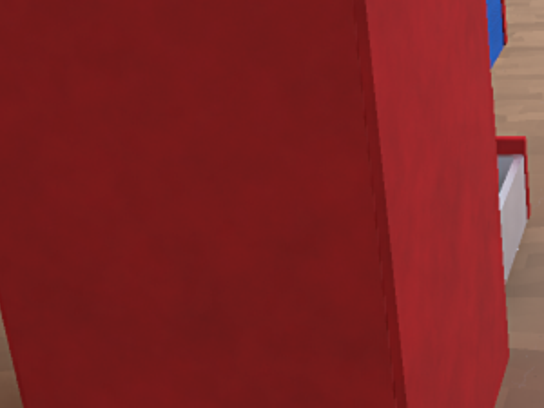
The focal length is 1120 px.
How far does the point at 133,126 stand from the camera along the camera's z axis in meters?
0.614

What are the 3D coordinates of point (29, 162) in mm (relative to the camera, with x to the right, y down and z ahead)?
(-134, -24, 648)

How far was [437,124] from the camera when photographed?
69.0cm

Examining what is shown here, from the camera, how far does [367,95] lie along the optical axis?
56.3cm

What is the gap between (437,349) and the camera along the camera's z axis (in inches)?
27.55

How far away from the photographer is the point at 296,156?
58.7 cm

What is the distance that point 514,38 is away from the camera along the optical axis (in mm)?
1871

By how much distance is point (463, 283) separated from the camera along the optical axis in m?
0.768

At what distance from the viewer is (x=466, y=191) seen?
775 millimetres

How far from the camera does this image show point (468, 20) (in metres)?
0.773
